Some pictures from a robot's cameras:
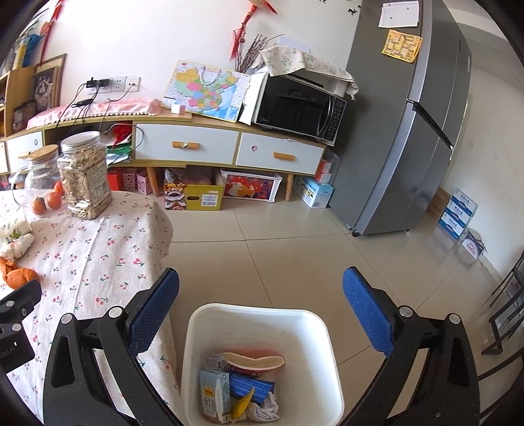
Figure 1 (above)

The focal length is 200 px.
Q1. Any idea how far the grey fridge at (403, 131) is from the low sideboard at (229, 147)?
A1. 83.8 cm

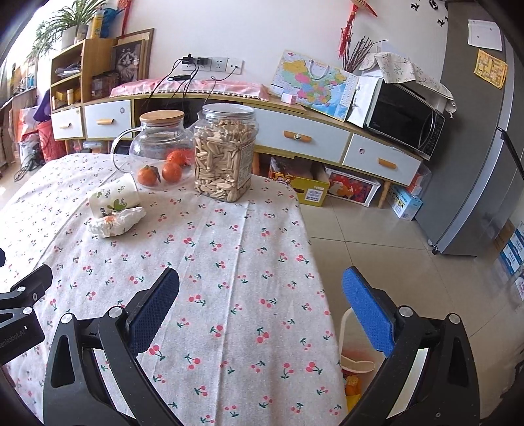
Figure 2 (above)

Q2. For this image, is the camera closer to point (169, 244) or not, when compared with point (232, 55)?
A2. Yes

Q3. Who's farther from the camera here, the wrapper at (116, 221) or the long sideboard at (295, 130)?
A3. The long sideboard

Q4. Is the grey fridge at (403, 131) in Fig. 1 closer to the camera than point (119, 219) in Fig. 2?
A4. No

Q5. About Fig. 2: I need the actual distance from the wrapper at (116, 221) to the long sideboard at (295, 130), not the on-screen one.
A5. 76.0 cm

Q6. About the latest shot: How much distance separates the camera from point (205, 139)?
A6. 27.7 cm

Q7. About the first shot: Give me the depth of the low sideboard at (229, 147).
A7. 88.0 cm

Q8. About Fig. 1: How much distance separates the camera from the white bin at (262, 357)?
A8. 36.6 cm

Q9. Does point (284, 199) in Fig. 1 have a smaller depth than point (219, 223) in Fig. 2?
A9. No

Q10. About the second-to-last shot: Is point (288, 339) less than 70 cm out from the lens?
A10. Yes

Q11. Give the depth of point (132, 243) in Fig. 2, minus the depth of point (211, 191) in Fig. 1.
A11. -66.6 cm

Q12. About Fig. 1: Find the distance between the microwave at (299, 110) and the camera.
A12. 83.4 cm

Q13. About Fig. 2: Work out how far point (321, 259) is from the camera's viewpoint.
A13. 69.4 cm

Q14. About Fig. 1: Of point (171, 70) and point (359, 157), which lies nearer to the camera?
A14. Point (171, 70)

